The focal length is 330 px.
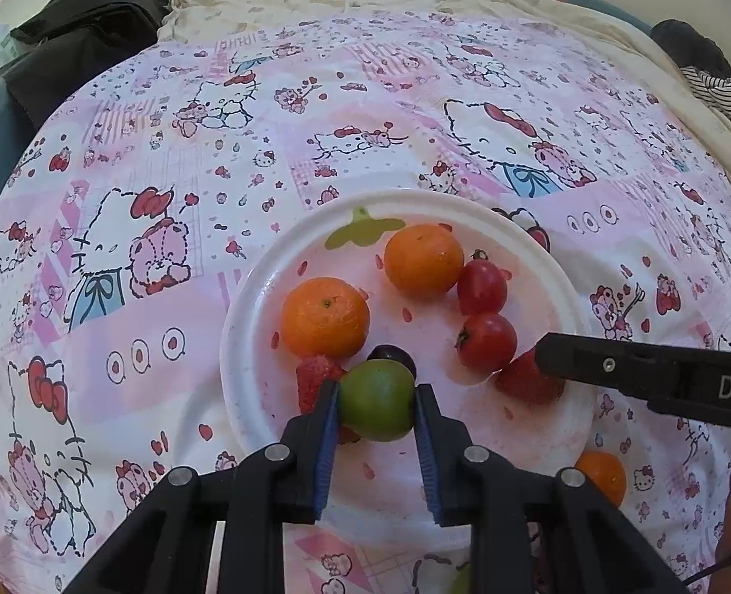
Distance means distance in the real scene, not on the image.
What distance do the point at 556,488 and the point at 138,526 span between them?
0.329 ft

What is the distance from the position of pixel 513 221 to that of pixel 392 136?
0.402 feet

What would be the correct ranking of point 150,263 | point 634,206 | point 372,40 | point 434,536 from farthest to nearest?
point 372,40, point 634,206, point 150,263, point 434,536

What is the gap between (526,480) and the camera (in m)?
0.07

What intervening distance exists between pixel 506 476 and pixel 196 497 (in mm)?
77

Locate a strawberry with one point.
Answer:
(312, 383)

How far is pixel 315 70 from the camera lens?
0.31 metres

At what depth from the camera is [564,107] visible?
292 mm

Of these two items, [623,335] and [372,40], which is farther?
[372,40]

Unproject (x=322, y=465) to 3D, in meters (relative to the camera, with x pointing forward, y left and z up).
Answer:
(0.078, 0.012, -0.045)

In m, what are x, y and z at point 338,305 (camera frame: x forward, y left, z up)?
(0.147, 0.012, -0.004)

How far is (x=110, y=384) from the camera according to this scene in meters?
0.14

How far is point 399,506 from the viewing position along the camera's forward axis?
126mm

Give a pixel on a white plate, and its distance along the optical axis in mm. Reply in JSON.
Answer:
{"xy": [526, 436], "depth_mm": 145}

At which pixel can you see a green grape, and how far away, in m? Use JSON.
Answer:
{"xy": [377, 412], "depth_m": 0.105}

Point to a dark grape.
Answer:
(391, 354)

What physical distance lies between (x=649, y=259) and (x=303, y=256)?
0.26 metres

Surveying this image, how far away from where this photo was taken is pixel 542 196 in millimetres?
212

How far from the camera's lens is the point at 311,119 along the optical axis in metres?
0.26

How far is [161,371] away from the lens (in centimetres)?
14.6

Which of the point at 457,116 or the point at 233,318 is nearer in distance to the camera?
the point at 233,318
